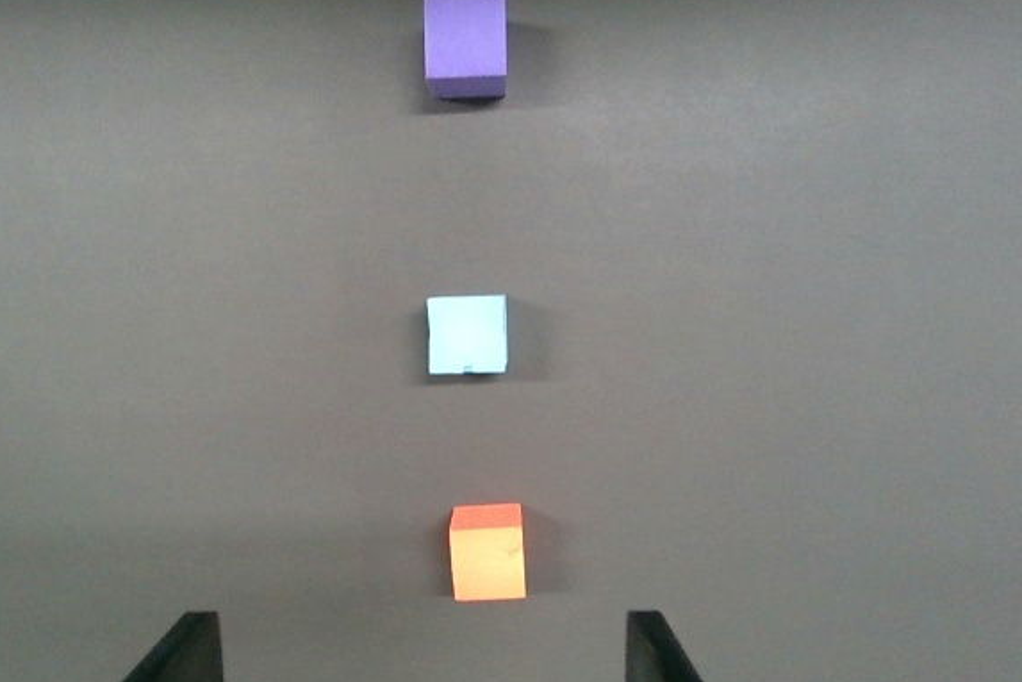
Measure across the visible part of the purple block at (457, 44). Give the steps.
Actual span ≈ 6.0 cm
Endpoints: (425, 44), (505, 44)
Span in the image = 505 − 425 = 80 px
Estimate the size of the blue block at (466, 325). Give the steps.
Actual span ≈ 6.0 cm
Endpoints: (466, 297), (468, 374)
Span in the image = √((468 − 466)² + (374 − 297)²) = 77 px
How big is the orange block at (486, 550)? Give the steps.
Actual span ≈ 7.9 cm
Endpoints: (485, 506), (489, 599)
Span in the image = √((489 − 485)² + (599 − 506)²) = 93 px
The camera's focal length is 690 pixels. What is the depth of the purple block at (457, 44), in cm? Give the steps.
Depth = focal length × actual span ÷ span in the image = 690 × 6.0 ÷ 80 = 51.8 cm
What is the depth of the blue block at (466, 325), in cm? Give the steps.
Depth = focal length × actual span ÷ span in the image = 690 × 6.0 ÷ 77 = 53.8 cm
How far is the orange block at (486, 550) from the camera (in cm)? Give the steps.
Depth = focal length × actual span ÷ span in the image = 690 × 7.9 ÷ 93 = 58.6 cm
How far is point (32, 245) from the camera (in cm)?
61.7
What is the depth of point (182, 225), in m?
0.605
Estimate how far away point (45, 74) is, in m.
0.593
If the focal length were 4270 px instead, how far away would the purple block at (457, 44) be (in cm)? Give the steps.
Depth = focal length × actual span ÷ span in the image = 4270 × 6.0 ÷ 80 = 320.2 cm
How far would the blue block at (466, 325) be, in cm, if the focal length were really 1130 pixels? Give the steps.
Depth = focal length × actual span ÷ span in the image = 1130 × 6.0 ÷ 77 = 88.1 cm
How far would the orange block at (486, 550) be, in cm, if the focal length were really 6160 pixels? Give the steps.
Depth = focal length × actual span ÷ span in the image = 6160 × 7.9 ÷ 93 = 523.3 cm
